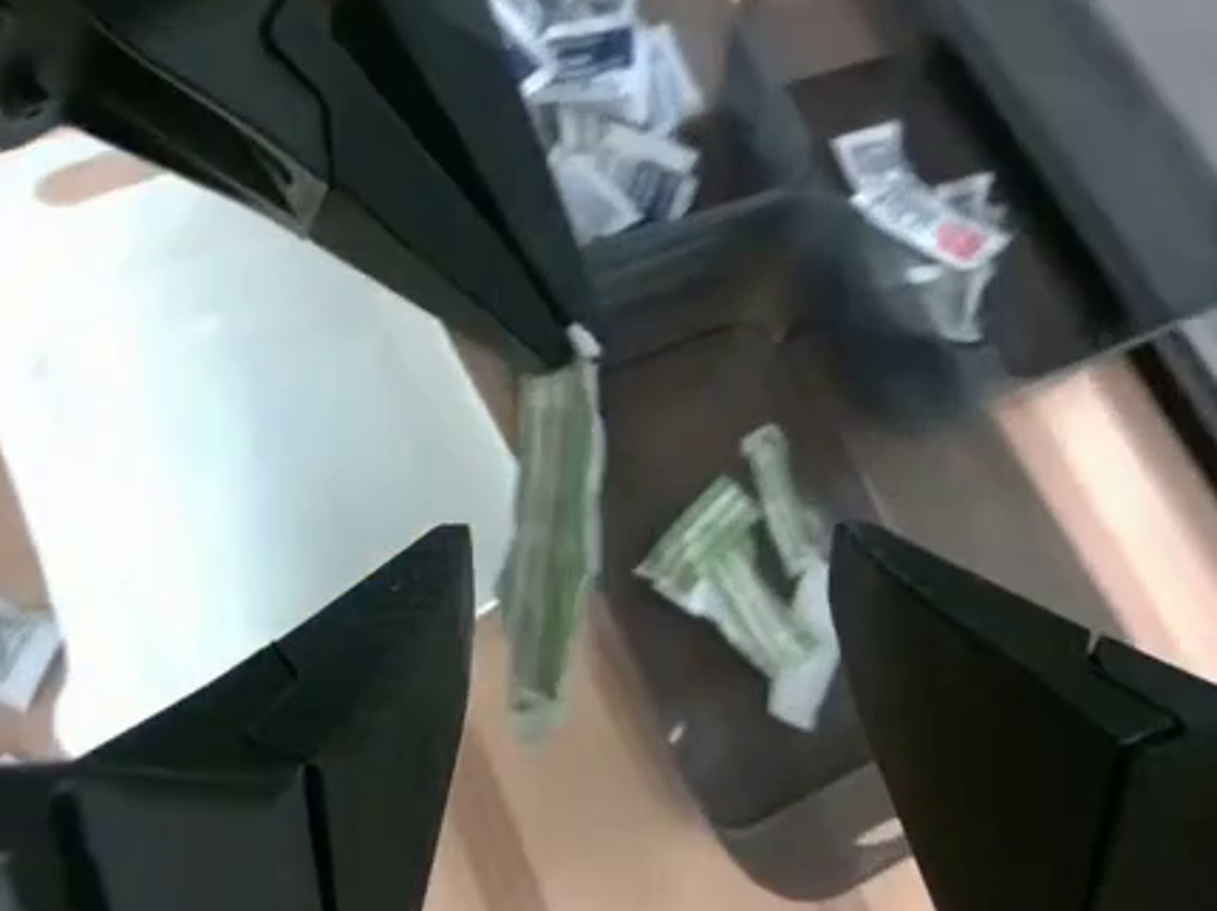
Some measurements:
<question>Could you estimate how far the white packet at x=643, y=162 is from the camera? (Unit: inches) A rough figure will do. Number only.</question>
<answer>15</answer>
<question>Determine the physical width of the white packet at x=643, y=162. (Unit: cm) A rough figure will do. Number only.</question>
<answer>3</answer>
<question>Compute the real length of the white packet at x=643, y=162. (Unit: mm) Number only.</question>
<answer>44</answer>
